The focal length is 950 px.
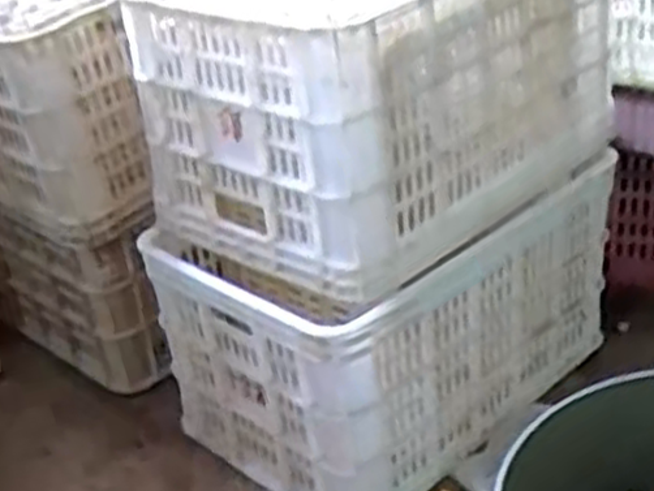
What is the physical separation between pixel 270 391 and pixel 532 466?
431 millimetres

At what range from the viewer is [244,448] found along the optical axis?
119.5cm

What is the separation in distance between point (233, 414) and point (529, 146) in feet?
1.56

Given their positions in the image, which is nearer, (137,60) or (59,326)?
(137,60)

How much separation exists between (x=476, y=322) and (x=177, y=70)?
0.43 m

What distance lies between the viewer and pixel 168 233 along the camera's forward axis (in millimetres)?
1151

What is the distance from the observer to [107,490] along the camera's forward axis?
1.19 metres

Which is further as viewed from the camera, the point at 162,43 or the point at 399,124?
the point at 162,43

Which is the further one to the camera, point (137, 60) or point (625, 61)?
point (625, 61)

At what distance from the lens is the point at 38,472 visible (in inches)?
47.57

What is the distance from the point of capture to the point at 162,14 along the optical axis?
40.05 inches

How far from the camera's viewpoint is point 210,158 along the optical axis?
1045 millimetres

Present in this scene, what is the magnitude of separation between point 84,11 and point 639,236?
0.84 metres

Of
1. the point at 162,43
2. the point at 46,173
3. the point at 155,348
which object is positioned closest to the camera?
the point at 162,43

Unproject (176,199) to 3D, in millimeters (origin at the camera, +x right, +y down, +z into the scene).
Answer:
(-177, -54, 1121)

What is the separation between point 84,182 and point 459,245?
0.47 metres

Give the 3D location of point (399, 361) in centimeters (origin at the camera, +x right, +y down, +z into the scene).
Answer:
(7.7, 12.3, 101.3)

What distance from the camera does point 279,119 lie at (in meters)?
0.93

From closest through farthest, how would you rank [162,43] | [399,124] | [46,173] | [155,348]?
1. [399,124]
2. [162,43]
3. [46,173]
4. [155,348]

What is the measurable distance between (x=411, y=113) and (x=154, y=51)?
0.979ft

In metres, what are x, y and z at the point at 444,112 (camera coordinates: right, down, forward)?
(0.120, -0.136, 0.985)

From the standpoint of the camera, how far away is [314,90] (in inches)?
34.59

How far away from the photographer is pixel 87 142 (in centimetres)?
113.7
